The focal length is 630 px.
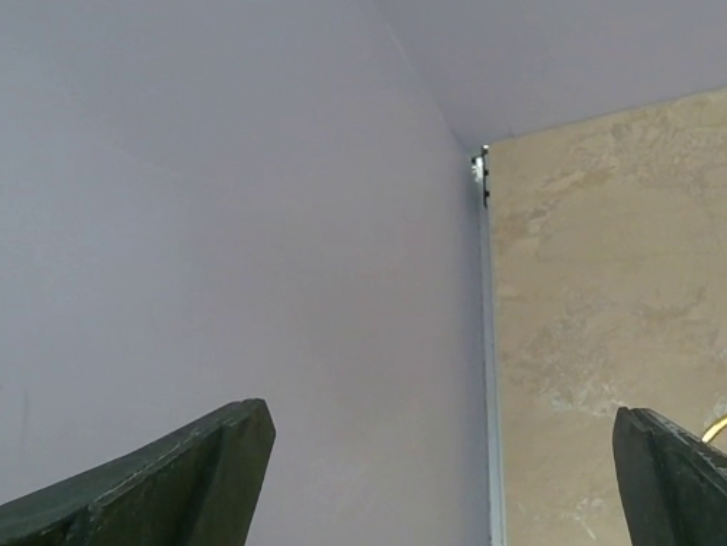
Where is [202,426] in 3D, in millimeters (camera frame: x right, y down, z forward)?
(-30, 29, 123)

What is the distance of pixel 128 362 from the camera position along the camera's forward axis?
0.28 metres

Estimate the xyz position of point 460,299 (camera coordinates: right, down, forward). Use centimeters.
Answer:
(10.1, 2.8, 63.0)

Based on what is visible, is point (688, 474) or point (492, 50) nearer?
point (688, 474)

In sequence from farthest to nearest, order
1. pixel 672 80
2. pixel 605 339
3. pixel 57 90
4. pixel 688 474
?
pixel 672 80, pixel 605 339, pixel 57 90, pixel 688 474

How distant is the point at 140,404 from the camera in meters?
0.28

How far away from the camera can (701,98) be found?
61.6 centimetres

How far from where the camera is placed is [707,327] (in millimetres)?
525

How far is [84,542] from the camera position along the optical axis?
8.2 cm

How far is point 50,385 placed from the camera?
248mm

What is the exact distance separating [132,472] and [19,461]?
0.16 meters

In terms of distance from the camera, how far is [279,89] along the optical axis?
41.6 centimetres

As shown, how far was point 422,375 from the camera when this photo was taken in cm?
52.5

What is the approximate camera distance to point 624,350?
555 millimetres

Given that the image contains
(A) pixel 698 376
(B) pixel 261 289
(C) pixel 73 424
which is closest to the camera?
(C) pixel 73 424

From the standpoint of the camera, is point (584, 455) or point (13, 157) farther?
point (584, 455)

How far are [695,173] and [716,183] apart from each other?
0.077 feet

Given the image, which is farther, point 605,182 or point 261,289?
point 605,182

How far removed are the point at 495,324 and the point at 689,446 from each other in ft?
1.78

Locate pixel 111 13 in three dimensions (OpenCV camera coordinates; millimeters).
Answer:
(-111, -116, 306)

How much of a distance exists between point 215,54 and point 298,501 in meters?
0.25

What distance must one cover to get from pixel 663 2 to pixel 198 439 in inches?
23.05

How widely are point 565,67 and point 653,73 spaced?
0.309 ft
